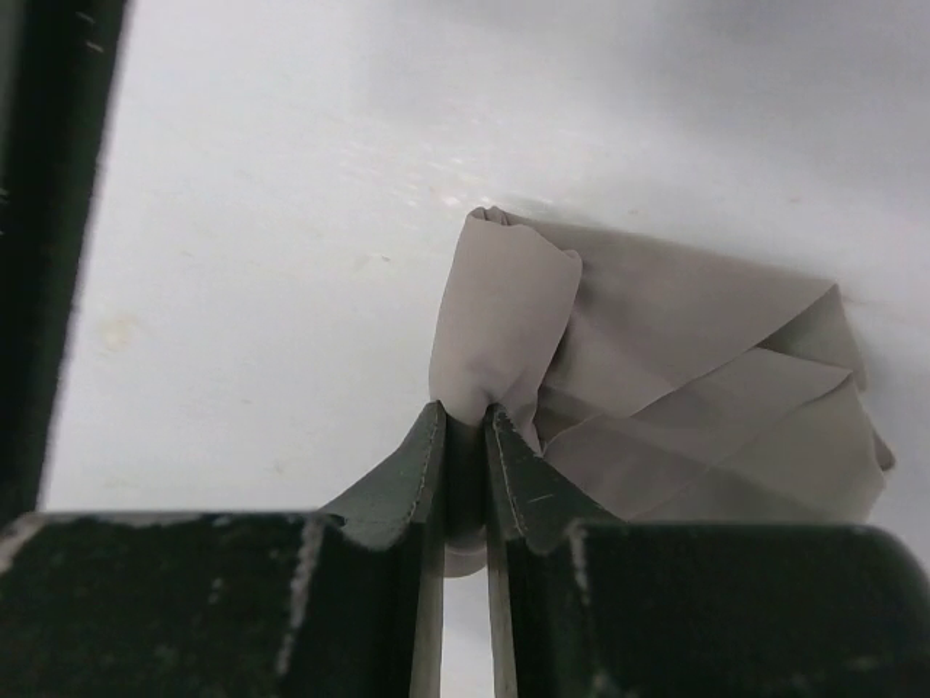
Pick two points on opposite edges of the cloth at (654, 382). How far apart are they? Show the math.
Actual size ~ 12.1 cm
Endpoints: (435, 338), (871, 426)
Apparent size = sqrt((871 - 435)**2 + (426 - 338)**2) = 445 px
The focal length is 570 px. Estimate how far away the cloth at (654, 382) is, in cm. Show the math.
Depth = focal length * actual size / apparent size = 570 * 12.1 / 445 = 15.5 cm
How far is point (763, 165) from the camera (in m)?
0.147
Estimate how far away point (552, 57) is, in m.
0.153
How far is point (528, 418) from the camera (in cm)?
16.0
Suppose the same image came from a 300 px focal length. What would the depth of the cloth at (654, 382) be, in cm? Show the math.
Depth = focal length * actual size / apparent size = 300 * 12.1 / 445 = 8.2 cm
